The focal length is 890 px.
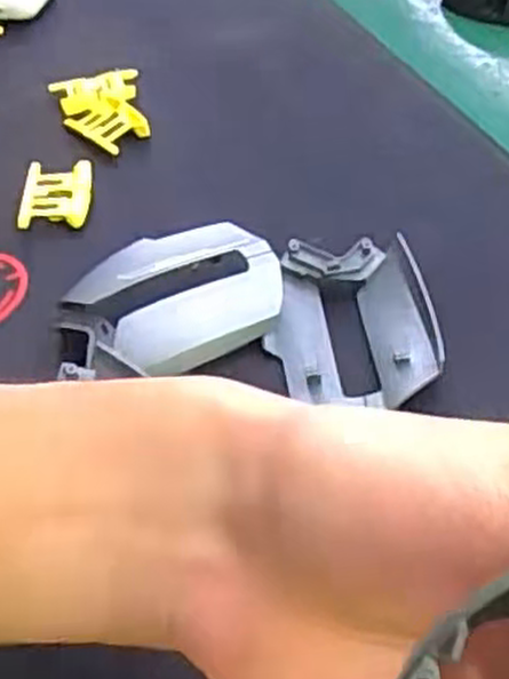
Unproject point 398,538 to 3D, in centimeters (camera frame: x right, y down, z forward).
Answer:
(2.5, 3.4, 15.3)

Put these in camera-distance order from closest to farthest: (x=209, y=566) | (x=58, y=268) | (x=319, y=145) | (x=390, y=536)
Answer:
(x=390, y=536) → (x=209, y=566) → (x=58, y=268) → (x=319, y=145)

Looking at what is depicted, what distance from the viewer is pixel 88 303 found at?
13.36 inches

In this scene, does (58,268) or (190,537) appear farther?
(58,268)

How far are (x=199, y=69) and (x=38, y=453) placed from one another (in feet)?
1.10

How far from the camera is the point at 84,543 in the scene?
8.14 inches

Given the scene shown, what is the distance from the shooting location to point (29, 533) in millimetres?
211

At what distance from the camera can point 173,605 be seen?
0.19 m

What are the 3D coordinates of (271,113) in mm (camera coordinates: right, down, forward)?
(10, -124, 483)

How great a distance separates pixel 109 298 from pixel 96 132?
13.0 centimetres

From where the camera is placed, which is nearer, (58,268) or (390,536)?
(390,536)

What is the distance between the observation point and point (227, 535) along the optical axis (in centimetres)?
18.2

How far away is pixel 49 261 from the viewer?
39.8cm

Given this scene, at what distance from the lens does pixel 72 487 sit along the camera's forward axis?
0.21m

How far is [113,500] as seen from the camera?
0.666ft

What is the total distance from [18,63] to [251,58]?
127mm

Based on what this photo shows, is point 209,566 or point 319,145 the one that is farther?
point 319,145

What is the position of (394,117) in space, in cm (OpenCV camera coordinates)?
(7.2, -11.5, 44.7)

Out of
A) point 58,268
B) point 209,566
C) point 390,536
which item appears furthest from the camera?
point 58,268

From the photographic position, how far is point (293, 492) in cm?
16.4

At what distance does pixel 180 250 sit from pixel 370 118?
0.16m

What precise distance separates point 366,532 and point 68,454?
83 millimetres

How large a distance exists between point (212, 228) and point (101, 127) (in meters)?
0.12
